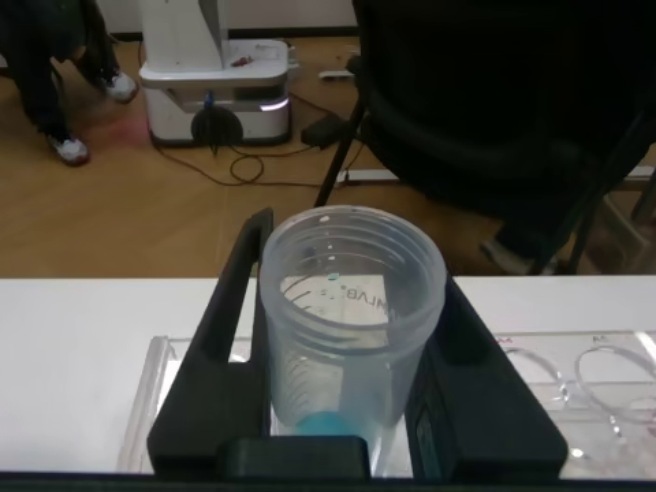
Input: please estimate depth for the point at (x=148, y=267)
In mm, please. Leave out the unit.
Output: 1252
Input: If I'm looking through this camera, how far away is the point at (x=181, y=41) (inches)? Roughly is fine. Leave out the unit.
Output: 60
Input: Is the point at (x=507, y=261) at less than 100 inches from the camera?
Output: yes
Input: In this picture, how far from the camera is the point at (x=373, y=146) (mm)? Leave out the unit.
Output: 1001
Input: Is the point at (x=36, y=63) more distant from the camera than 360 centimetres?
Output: no
